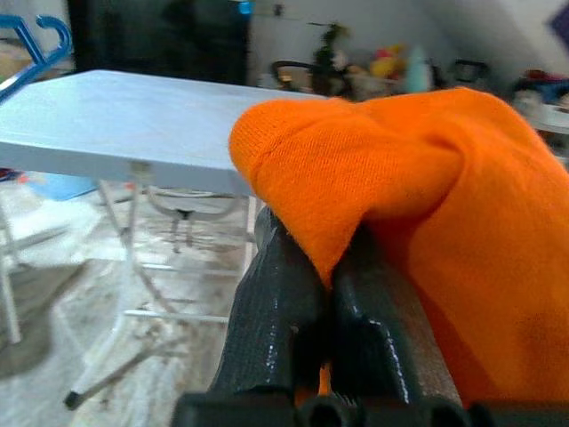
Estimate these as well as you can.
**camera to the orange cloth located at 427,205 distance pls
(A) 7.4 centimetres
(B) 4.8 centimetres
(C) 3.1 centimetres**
A

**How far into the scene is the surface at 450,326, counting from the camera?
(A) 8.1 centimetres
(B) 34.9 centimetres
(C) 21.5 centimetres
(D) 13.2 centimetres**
A

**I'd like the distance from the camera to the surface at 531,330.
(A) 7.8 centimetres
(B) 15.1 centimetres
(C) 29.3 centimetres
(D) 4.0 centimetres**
A

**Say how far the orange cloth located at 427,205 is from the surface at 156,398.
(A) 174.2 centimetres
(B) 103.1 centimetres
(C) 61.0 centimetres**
B

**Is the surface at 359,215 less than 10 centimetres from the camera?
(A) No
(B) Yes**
B

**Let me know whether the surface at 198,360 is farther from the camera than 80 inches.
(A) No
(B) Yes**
A

